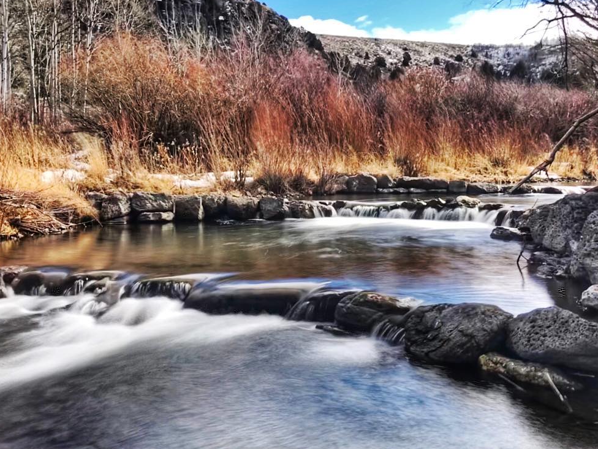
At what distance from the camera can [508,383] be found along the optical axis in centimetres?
251

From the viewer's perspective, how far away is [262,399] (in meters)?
2.54

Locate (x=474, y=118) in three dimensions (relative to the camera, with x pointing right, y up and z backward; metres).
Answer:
(3.73, 2.26, -11.77)

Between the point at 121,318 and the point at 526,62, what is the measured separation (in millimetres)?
31942

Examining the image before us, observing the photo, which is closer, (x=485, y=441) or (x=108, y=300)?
(x=485, y=441)

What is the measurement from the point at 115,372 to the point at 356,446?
1.42 metres

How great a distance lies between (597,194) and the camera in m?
4.50

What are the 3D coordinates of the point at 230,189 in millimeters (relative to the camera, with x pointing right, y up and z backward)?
(-992, 503, -8089)

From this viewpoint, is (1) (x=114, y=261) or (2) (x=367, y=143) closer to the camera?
(1) (x=114, y=261)

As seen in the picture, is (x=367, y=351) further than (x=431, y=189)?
No

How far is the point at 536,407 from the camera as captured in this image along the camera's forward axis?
7.54 feet

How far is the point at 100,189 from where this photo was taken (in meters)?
7.50

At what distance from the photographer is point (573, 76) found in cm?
406

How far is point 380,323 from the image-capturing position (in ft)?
10.6

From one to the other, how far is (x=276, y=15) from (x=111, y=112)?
23.4 meters

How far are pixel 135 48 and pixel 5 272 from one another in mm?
7113

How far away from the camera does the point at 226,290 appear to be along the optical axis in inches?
154

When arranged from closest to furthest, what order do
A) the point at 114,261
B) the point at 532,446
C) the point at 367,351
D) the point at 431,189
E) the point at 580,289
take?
the point at 532,446
the point at 367,351
the point at 580,289
the point at 114,261
the point at 431,189

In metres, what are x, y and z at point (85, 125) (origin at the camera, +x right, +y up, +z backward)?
(-3.89, 1.80, -10.18)

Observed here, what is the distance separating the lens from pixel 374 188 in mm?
9554

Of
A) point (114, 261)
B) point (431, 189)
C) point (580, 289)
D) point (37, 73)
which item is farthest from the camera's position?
point (37, 73)

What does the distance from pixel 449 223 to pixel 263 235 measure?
2347 millimetres

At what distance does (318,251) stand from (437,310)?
2.39 meters
